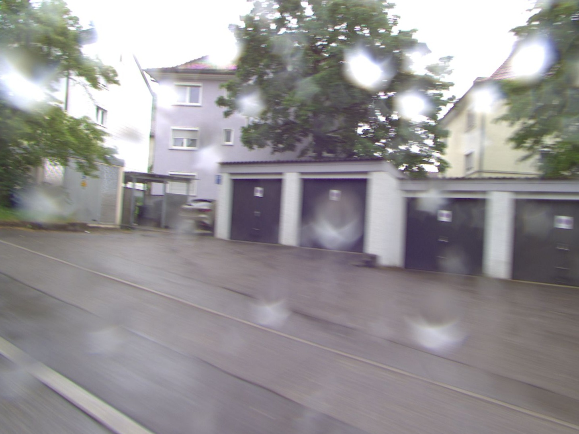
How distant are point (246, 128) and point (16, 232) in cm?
1337

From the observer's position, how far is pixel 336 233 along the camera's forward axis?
1204cm

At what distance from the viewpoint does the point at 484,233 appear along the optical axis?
1079 cm

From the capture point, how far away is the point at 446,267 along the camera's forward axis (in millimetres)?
11337

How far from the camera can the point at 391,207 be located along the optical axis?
1149 centimetres

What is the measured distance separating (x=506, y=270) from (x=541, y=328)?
5174mm

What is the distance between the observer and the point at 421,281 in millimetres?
9125

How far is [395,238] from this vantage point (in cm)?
1184

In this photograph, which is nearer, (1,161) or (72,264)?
(72,264)

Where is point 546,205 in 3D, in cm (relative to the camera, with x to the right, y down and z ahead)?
(676, -28, 998)

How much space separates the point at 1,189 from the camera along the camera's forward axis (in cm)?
1202

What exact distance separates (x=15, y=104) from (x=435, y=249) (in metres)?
12.2

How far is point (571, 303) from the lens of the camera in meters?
7.56

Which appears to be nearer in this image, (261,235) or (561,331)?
(561,331)

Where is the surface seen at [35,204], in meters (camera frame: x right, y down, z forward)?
(-7.80, -0.35, 12.85)

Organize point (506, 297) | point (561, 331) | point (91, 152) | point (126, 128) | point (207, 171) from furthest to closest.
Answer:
1. point (126, 128)
2. point (207, 171)
3. point (91, 152)
4. point (506, 297)
5. point (561, 331)

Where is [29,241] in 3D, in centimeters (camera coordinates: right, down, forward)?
(-569, 51, 918)

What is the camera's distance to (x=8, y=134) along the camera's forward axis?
1272 centimetres

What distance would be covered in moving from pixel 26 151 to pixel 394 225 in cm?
1258

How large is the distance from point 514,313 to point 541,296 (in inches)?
100

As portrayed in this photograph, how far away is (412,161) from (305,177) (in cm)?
722

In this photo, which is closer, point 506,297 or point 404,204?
point 506,297

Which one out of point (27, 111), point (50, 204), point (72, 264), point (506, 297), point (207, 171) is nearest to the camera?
point (72, 264)
